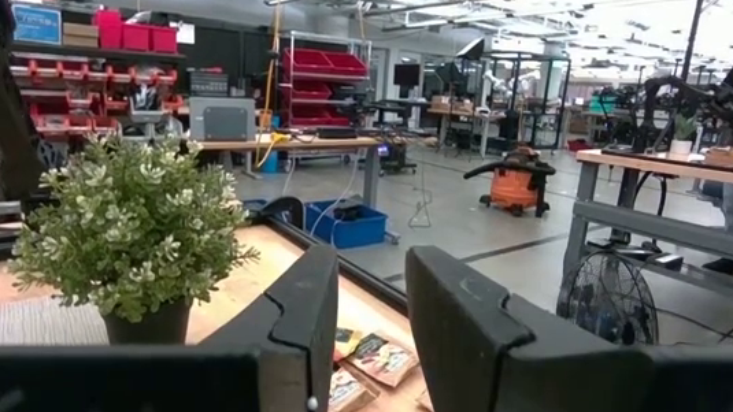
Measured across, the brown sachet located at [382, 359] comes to 6 cm.
